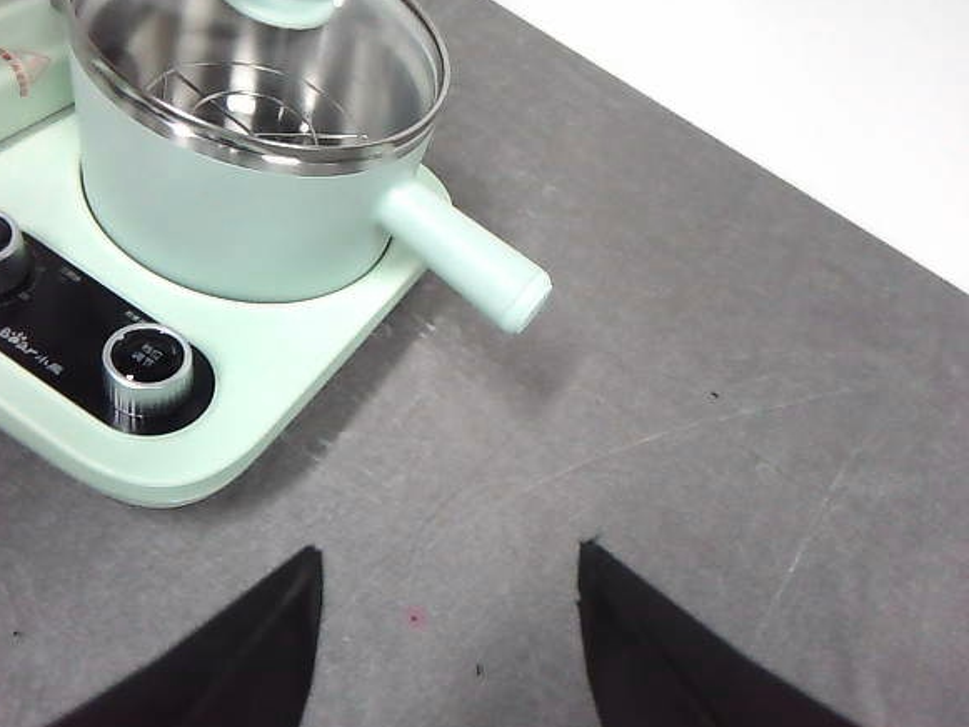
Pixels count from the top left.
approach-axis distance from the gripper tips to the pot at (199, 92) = 29.2 centimeters
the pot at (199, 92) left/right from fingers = 12.2 centimeters left
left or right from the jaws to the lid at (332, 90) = left
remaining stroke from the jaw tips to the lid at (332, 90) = 30.2 centimeters
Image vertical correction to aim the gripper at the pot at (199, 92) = up
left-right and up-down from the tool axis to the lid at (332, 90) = 5.8 centimeters left / 7.5 centimeters up
